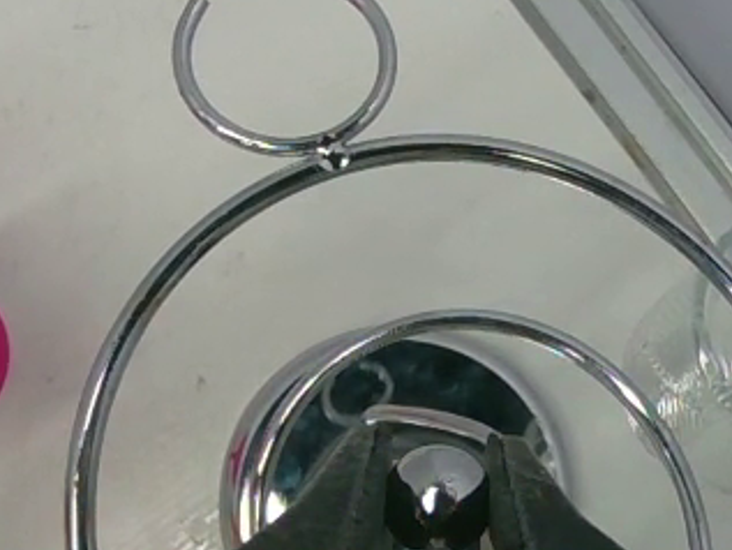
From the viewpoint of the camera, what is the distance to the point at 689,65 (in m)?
0.53

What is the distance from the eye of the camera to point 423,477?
0.13 metres

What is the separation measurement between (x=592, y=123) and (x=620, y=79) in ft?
0.12

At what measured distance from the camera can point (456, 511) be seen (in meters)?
0.12

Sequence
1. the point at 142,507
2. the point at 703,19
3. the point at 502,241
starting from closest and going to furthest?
the point at 142,507
the point at 502,241
the point at 703,19

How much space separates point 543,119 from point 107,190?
203mm

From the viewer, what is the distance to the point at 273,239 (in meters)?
0.46

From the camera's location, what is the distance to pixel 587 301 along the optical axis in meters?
0.45

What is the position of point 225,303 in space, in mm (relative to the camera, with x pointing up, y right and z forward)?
(-13, -61, 448)

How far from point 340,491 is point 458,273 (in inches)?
13.42

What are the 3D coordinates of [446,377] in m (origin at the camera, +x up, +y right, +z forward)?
(-0.043, 0.035, 0.417)

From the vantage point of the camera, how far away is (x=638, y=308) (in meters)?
0.45

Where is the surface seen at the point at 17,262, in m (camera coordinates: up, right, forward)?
(0.005, -0.152, 0.456)

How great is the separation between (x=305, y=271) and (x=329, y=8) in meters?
0.13

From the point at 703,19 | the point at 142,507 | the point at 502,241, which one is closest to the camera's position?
the point at 142,507

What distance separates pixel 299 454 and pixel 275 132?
0.15m

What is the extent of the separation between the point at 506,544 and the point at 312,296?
0.35m

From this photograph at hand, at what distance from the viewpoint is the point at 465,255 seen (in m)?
0.45

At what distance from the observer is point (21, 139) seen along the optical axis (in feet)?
1.55

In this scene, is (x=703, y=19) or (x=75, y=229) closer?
(x=75, y=229)

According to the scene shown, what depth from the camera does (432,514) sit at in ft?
0.41

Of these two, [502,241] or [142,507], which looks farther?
[502,241]
